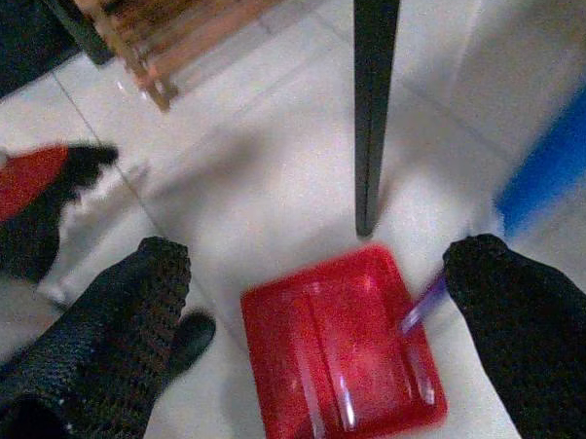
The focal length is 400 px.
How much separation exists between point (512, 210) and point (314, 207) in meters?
0.53

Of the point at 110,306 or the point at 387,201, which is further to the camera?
the point at 387,201

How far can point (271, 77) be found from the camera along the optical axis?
0.81m

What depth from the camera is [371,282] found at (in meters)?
0.60

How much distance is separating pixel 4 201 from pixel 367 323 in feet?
1.61

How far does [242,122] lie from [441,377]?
1.856 feet

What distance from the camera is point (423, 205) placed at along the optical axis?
0.63m

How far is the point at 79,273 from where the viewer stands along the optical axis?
715 millimetres

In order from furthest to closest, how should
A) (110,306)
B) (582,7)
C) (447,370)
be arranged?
(582,7)
(447,370)
(110,306)

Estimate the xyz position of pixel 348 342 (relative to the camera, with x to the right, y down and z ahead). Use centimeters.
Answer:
(8.3, 18.2, 58.3)

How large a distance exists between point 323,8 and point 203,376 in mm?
778

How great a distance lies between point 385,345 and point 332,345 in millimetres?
78

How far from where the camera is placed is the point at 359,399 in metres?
0.55

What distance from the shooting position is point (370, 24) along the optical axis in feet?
0.88

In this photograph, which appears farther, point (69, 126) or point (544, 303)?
point (69, 126)

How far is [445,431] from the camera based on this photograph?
0.51 meters

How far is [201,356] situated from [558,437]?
61.3 centimetres

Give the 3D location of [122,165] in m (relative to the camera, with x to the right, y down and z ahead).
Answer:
(-0.348, -0.109, 0.794)

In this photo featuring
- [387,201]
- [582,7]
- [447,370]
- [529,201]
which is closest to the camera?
[529,201]

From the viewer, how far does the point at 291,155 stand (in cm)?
72.9

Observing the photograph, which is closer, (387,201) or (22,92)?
(387,201)

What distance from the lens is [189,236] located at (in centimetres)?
70.6

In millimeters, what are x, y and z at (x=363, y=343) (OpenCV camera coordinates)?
(104, 182, 578)
